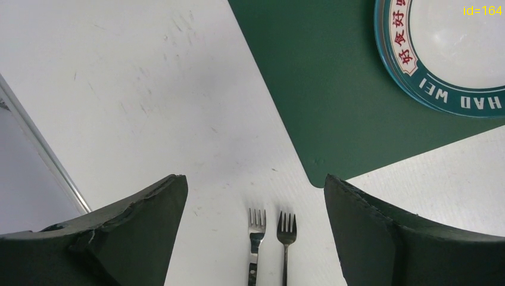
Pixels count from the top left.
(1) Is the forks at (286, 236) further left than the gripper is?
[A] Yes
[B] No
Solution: B
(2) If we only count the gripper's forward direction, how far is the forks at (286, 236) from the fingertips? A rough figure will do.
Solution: 2 inches.
